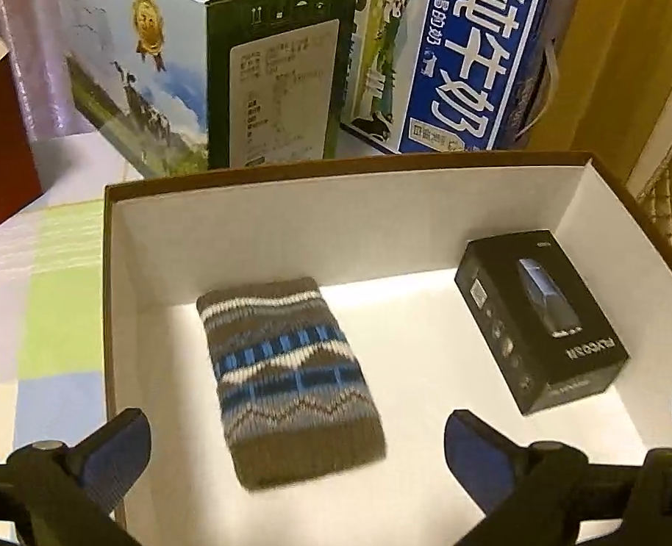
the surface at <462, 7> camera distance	38.8 cm
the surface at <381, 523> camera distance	29.7 cm
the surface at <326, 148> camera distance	44.6 cm
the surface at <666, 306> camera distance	32.3 cm
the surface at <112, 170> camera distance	47.6 cm
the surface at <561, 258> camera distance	39.7 cm
